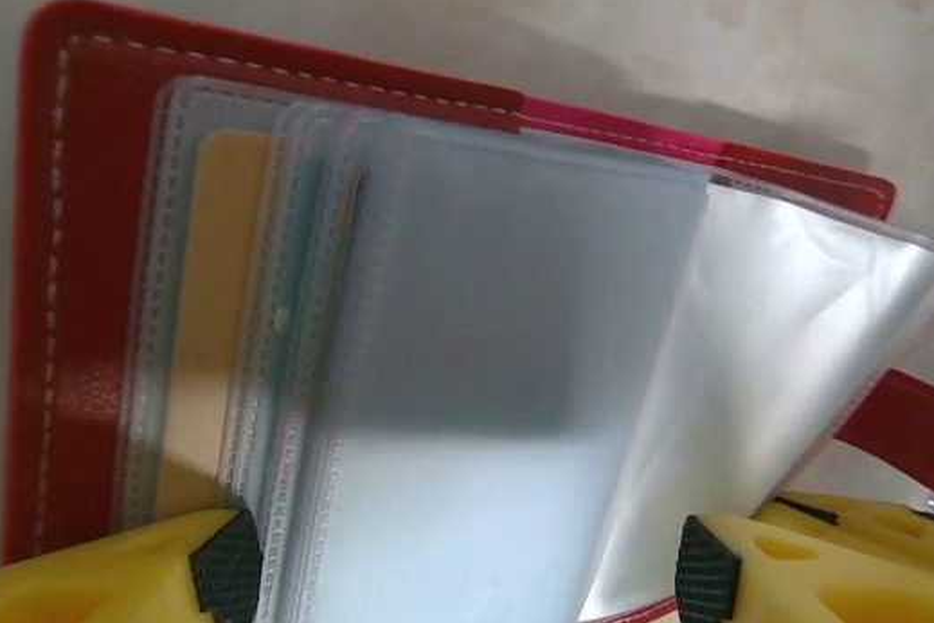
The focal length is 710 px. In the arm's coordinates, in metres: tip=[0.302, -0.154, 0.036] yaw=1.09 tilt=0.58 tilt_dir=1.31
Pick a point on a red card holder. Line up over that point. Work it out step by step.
Red card holder: pixel (85, 209)
Spot straight below the gripper: (436, 513)
Error right in the picture ≈ -0.037 m
Error up in the picture ≈ 0.046 m
Picture right, in the arm's axes = (cos(yaw), sin(yaw)) = (cos(1.09), sin(1.09)) = (0.462, 0.887)
Picture up, in the arm's axes = (-sin(yaw), cos(yaw)) = (-0.887, 0.462)
Move = error right × picture right + error up × picture up = -0.037 × (0.462, 0.887) + 0.046 × (-0.887, 0.462) = (-0.058, -0.012) m
Target = tip + move = (0.302, -0.154) + (-0.058, -0.012) = (0.244, -0.166) m
Length of the move = √((-0.058)² + (-0.012)²) = 0.059 m
Lined up before the move (within 0.02 m)? 0.059 ≥ 0.02, so no
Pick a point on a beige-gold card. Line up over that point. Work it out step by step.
Beige-gold card: pixel (231, 281)
Spot straight below the gripper: (436, 513)
Error right in the picture ≈ -0.024 m
Error up in the picture ≈ 0.037 m
Picture right, in the arm's axes = (cos(yaw), sin(yaw)) = (cos(1.09), sin(1.09)) = (0.462, 0.887)
Picture up, in the arm's axes = (-sin(yaw), cos(yaw)) = (-0.887, 0.462)
Move = error right × picture right + error up × picture up = -0.024 × (0.462, 0.887) + 0.037 × (-0.887, 0.462) = (-0.044, -0.004) m
Target = tip + move = (0.302, -0.154) + (-0.044, -0.004) = (0.258, -0.158) m
Length of the move = √((-0.044)² + (-0.004)²) = 0.044 m
Lined up before the move (within 0.02 m)? 0.044 ≥ 0.02, so no
